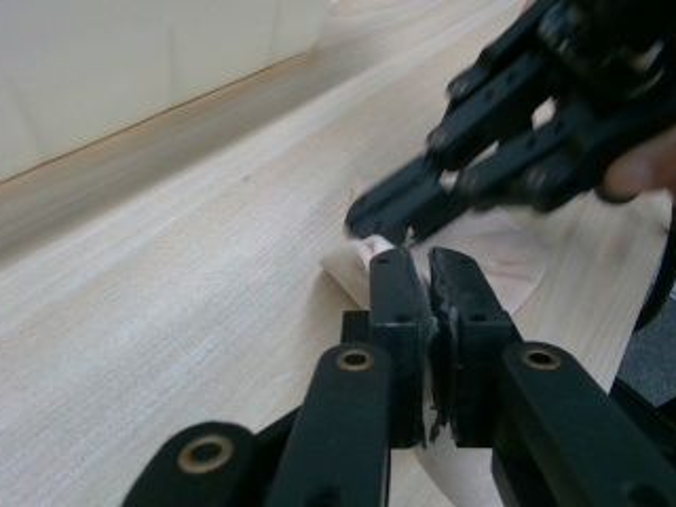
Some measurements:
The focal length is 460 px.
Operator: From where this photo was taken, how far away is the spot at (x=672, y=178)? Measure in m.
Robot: 0.134 m
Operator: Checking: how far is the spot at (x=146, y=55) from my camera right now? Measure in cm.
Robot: 17.9 cm
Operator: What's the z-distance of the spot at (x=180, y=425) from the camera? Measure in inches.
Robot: 6.1 in
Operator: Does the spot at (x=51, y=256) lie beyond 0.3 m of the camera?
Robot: No
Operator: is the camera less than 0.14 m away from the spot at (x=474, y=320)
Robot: Yes
